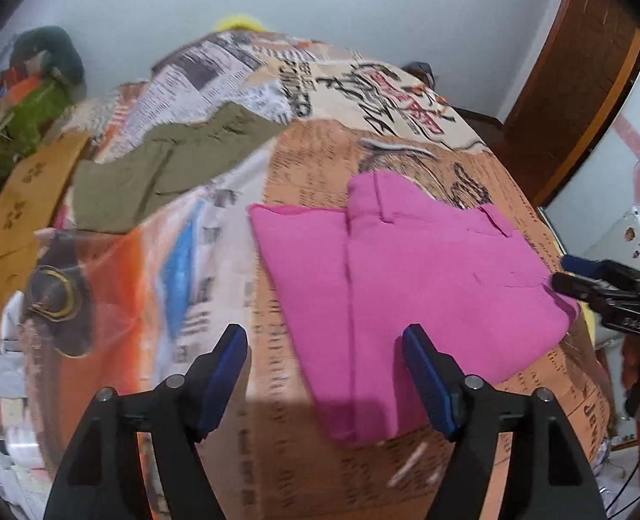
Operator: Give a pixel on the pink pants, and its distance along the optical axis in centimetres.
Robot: (410,280), 15.5 cm
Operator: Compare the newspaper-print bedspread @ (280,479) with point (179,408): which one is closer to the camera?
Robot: Point (179,408) is closer.
